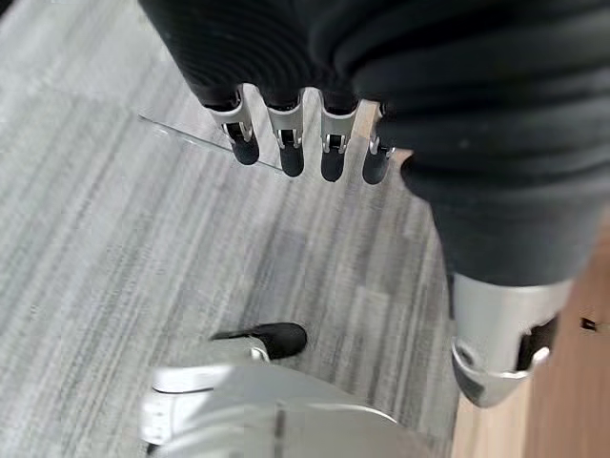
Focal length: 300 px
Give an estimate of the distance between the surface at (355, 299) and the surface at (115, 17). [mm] around 810 mm
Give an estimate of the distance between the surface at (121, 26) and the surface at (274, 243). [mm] around 583 mm
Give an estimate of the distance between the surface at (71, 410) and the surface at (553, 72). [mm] around 701 mm
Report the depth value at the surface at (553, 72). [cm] around 5.3 cm
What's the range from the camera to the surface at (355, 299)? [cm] around 64.6 cm
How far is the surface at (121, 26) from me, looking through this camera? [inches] around 25.8 in
